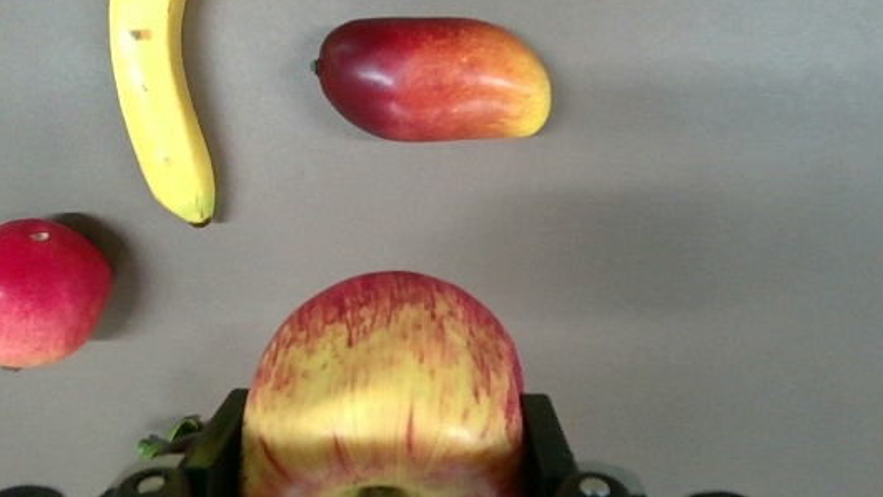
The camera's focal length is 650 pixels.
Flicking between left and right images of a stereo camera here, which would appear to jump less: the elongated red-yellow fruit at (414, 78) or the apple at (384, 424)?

The elongated red-yellow fruit.

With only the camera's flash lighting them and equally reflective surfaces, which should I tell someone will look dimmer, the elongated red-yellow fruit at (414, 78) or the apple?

The elongated red-yellow fruit.

